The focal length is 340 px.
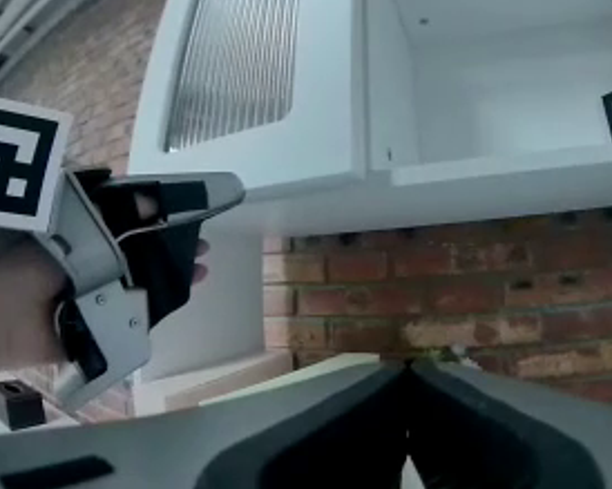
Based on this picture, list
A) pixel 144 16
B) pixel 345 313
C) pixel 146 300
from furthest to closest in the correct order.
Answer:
pixel 144 16, pixel 345 313, pixel 146 300

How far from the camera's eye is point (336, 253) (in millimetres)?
599

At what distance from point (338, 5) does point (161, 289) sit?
26.8cm

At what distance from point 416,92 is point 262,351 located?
1.624 feet

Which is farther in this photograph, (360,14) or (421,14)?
(421,14)

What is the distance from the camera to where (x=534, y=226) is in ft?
1.41

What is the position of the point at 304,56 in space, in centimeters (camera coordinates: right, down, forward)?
(-0.8, -15.9, 26.6)

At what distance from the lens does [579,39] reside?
342 millimetres

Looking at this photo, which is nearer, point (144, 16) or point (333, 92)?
point (333, 92)

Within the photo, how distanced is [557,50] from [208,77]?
1.646 ft

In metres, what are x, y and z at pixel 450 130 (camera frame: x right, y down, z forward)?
(0.209, -0.170, 0.448)

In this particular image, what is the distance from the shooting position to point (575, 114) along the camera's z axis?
0.35 m

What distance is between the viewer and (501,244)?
0.46 m

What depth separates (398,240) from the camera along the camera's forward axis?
542mm

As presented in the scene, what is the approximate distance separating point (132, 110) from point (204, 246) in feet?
2.97

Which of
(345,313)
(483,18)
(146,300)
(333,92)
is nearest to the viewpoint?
(146,300)

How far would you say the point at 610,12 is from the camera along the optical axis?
29.8 cm

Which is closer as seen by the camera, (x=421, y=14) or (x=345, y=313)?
(x=421, y=14)

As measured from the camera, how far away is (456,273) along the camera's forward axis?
490 millimetres

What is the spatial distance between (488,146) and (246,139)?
1.114ft

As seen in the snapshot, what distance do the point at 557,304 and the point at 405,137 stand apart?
341 millimetres

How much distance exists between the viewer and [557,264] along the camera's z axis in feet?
1.35

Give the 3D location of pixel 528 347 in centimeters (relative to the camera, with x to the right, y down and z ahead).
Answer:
(32.0, 16.9, 42.9)
